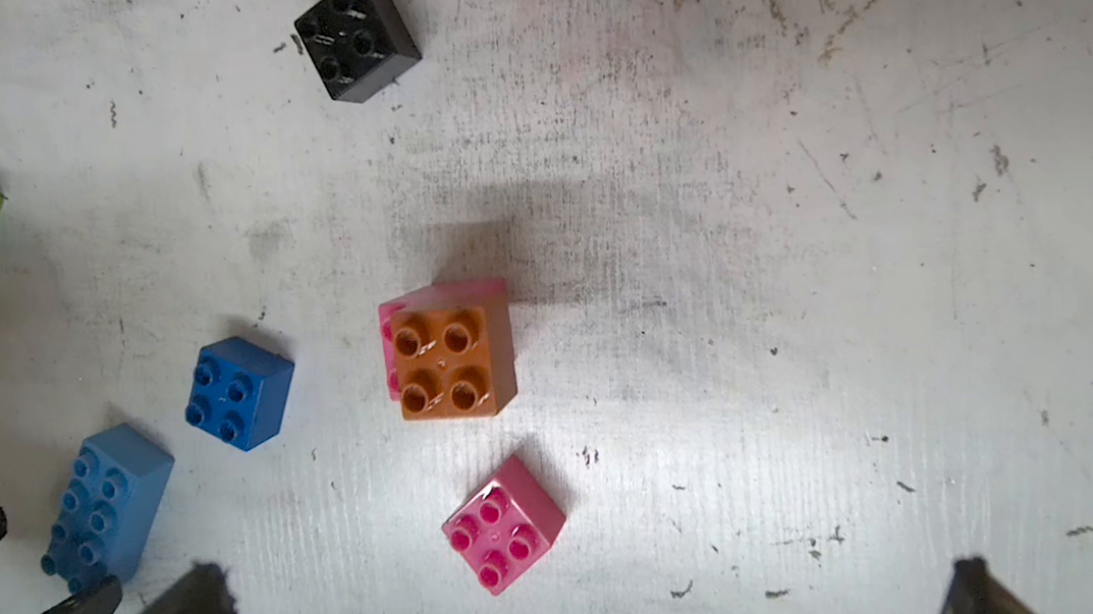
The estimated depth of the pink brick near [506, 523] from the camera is 24.9 centimetres.
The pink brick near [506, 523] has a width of 3.7 centimetres.
